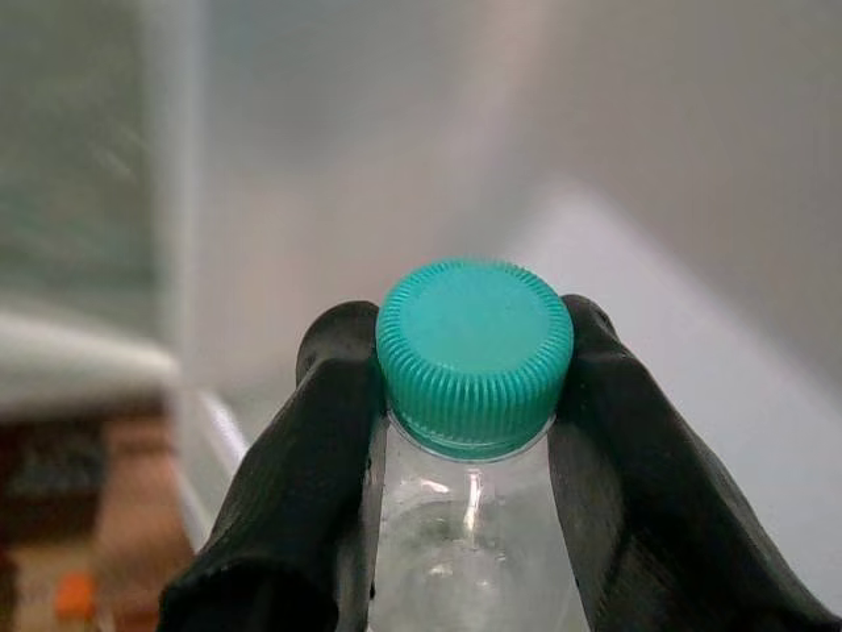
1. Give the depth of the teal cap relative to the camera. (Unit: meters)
approx. 0.075 m
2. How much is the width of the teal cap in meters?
approx. 0.027 m
